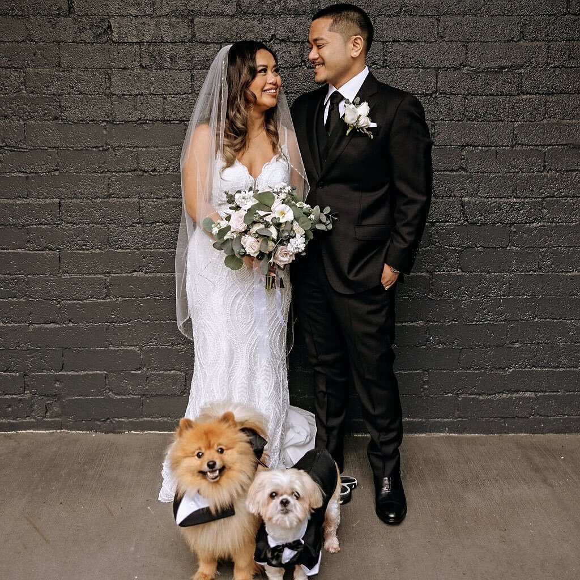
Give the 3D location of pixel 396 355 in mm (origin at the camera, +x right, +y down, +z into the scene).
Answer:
(647, 402, 3902)

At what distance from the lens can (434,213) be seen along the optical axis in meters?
3.75

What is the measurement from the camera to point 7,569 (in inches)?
109

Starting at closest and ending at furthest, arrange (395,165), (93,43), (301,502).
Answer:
(301,502) < (395,165) < (93,43)

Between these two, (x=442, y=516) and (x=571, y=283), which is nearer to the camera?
(x=442, y=516)

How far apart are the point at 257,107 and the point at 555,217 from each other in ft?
6.14

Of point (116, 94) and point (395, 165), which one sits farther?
point (116, 94)

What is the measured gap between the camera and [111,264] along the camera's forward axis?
3.79 m

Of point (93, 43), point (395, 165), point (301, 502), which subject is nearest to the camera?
point (301, 502)

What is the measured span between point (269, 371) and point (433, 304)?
3.83ft

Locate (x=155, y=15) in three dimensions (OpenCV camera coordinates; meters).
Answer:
(-0.74, -1.52, 3.54)

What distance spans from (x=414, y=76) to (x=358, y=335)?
1.52 meters

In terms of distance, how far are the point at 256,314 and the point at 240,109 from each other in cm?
101

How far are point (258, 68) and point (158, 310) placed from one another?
1.54 metres

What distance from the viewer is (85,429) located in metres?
3.98

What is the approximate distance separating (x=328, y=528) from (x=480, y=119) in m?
2.36

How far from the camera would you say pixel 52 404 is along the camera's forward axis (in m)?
3.95

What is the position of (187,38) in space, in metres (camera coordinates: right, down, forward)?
(-0.57, -1.40, 3.56)

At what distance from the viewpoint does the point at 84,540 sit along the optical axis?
2.96 m

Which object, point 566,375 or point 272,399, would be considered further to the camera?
point 566,375

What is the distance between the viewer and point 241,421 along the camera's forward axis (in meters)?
2.73

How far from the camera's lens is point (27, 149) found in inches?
145

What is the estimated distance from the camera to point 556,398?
3959 millimetres
